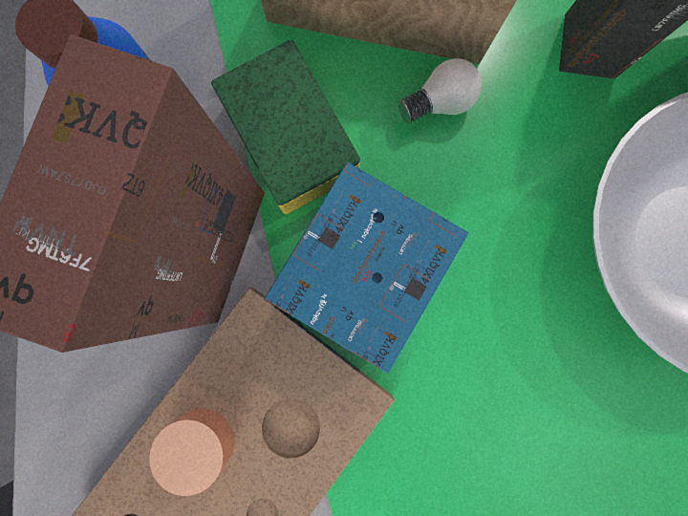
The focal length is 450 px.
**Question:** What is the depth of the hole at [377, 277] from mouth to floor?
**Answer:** approximately 0.004 metres

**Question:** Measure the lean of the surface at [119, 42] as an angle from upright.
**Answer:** approximately 28°

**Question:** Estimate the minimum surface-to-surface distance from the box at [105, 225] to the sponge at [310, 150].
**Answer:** approximately 0.004 metres

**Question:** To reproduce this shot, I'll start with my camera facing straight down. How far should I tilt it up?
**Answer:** approximately 5°

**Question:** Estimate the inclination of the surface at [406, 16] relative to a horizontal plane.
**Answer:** approximately 90°

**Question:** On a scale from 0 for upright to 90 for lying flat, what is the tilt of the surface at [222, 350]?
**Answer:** approximately 90°

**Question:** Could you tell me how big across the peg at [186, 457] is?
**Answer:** approximately 0.041 metres

